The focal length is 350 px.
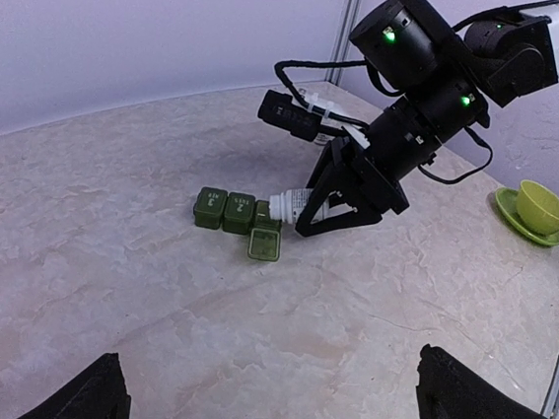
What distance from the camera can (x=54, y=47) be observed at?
0.422m

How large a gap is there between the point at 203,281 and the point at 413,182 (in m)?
0.368

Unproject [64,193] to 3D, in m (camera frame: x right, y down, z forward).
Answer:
(-0.243, -0.017, 0.342)

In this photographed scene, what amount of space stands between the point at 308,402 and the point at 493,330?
221 mm

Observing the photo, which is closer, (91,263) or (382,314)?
(91,263)

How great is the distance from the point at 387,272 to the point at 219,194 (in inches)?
7.68

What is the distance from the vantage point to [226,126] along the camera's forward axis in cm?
53.8

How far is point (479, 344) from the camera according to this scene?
29.1 cm

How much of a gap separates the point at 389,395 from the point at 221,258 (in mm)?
193

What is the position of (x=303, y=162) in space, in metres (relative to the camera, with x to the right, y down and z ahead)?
(0.034, -0.067, 0.495)

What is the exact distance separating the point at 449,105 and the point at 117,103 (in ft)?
1.773

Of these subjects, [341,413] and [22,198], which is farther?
[22,198]

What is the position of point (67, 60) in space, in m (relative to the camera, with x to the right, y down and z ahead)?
(-0.338, -0.237, 0.450)

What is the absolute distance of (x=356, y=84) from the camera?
0.888 metres

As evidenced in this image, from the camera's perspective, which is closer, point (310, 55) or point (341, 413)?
point (341, 413)

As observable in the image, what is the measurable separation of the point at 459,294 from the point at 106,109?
612 millimetres

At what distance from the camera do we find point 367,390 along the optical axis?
0.791 feet

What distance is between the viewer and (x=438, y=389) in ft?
0.270

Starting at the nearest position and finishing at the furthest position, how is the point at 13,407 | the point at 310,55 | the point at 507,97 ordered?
the point at 13,407, the point at 507,97, the point at 310,55

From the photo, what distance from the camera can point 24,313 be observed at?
8.78 inches

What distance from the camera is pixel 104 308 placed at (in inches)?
9.89

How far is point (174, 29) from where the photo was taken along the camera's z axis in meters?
0.547

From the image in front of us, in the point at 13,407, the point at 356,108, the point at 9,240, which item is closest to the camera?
the point at 13,407
